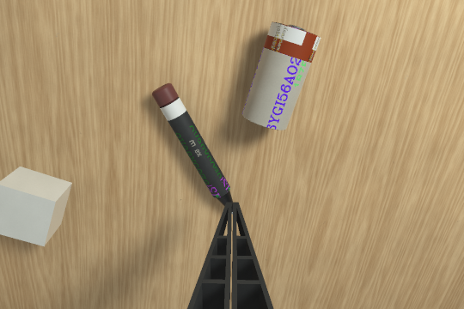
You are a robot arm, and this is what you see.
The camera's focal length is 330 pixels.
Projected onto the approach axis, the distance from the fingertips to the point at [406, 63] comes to 52 mm.
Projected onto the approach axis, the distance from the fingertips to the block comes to 9 mm.
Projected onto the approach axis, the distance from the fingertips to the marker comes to 29 mm.
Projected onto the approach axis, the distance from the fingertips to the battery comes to 20 mm.
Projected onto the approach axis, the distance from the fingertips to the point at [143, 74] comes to 41 mm.
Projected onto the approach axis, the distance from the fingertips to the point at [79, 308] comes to 27 mm.
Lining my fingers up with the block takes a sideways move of 113 mm to the left.
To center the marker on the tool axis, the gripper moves 23 mm to the left and 25 mm up.
